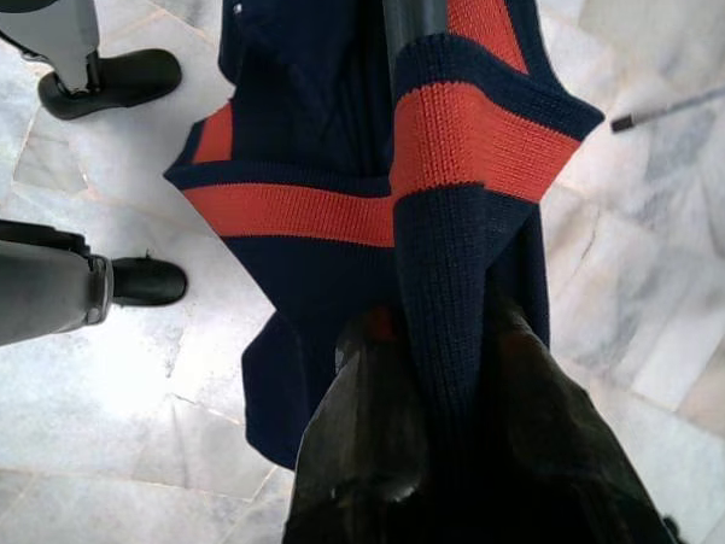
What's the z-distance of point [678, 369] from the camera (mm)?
920 millimeters
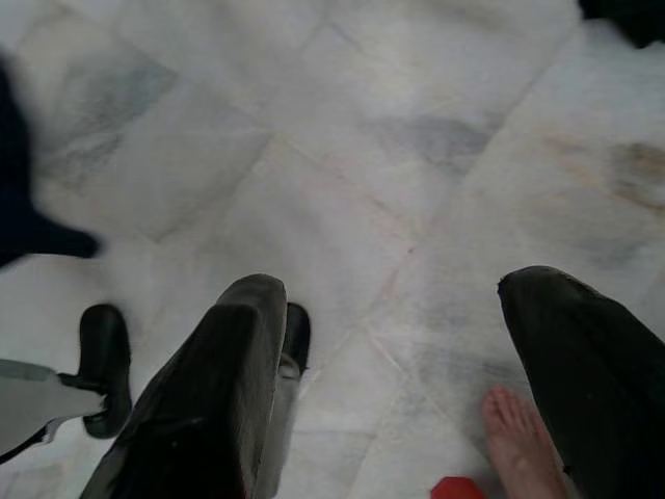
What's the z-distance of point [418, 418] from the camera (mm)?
633 millimeters
